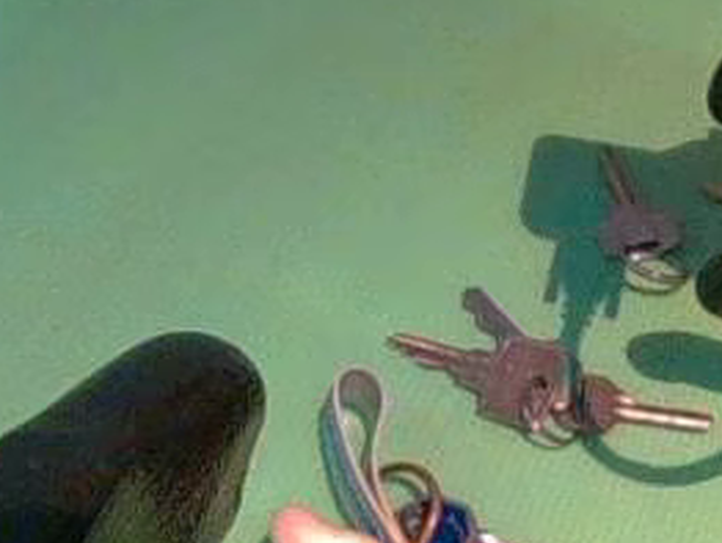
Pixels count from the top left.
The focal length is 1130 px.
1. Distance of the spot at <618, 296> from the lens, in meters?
The spot at <618, 296> sits about 0.320 meters away.
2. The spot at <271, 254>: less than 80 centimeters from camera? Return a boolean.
true
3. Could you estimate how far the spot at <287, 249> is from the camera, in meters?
About 0.330 meters from the camera.
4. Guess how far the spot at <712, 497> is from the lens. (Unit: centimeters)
Roughly 27.7 centimeters from the viewpoint.
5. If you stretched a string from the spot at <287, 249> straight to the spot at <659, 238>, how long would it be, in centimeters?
11.1 centimeters or so.
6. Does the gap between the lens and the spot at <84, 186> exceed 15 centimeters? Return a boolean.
true
